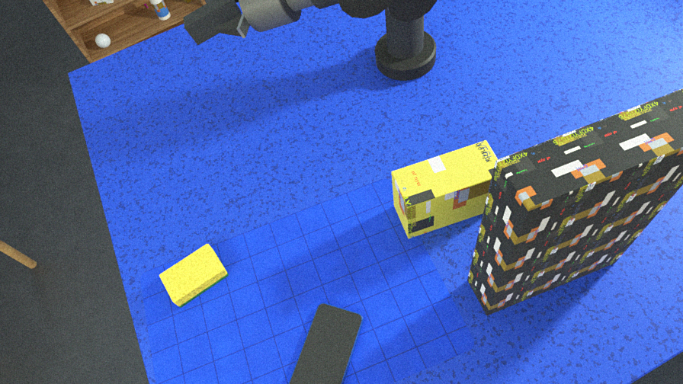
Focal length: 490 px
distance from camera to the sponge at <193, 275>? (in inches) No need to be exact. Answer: 29 inches
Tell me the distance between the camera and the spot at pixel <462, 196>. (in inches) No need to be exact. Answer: 28 inches
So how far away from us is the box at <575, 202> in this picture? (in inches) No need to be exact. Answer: 18 inches
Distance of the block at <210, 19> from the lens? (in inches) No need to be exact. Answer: 30 inches
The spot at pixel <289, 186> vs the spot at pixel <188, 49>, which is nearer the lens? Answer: The spot at pixel <289, 186>
